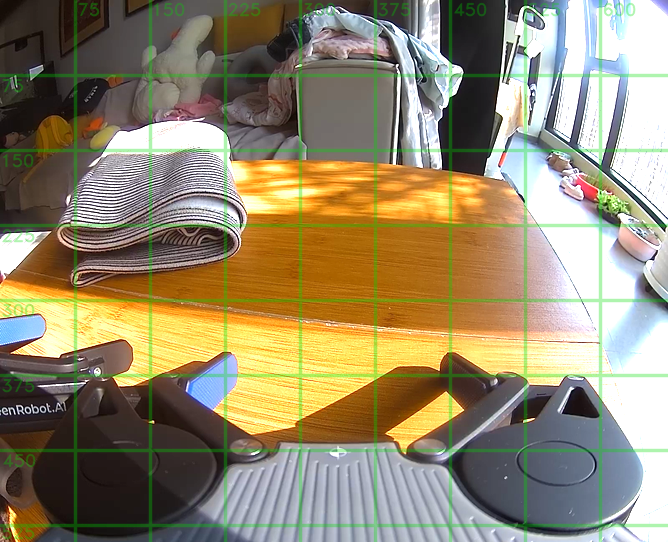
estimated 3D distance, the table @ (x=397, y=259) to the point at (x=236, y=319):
0.120 m
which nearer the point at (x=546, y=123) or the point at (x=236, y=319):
the point at (x=236, y=319)
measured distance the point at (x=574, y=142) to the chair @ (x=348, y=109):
3.034 m
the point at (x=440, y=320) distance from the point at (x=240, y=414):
0.124 m
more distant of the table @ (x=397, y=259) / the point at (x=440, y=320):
the table @ (x=397, y=259)
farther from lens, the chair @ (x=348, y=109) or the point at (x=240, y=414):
the chair @ (x=348, y=109)
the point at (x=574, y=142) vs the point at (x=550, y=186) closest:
the point at (x=550, y=186)
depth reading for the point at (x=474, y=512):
0.037 m
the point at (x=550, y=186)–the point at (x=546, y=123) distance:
1.778 m
